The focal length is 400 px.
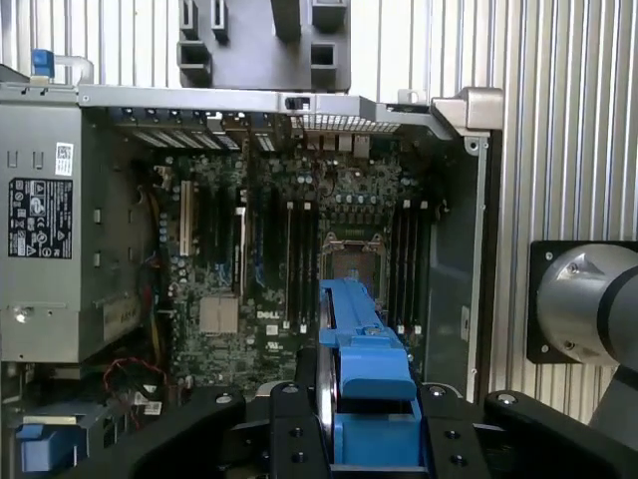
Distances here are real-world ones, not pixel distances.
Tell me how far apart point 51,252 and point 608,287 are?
0.538 metres

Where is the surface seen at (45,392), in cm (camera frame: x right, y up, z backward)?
(-24.9, -13.5, -35.7)

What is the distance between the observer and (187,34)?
1.496 ft

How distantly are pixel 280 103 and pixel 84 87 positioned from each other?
0.154 meters

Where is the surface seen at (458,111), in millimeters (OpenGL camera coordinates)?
(115, 110, -323)

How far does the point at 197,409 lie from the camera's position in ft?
0.332

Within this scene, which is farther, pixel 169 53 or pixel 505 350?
pixel 505 350

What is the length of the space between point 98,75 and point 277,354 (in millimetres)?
398

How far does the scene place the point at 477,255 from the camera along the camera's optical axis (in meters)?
0.334

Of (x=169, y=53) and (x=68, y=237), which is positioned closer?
(x=68, y=237)

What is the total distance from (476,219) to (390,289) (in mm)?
170

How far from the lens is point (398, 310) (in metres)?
0.479

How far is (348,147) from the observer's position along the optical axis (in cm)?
44.0

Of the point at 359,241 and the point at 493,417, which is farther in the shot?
the point at 359,241

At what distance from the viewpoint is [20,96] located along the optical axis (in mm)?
305

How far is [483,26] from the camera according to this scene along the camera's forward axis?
486 mm

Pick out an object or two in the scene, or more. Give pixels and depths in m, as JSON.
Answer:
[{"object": "motherboard", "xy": [300, 259], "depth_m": 0.472}]

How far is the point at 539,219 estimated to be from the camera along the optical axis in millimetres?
501
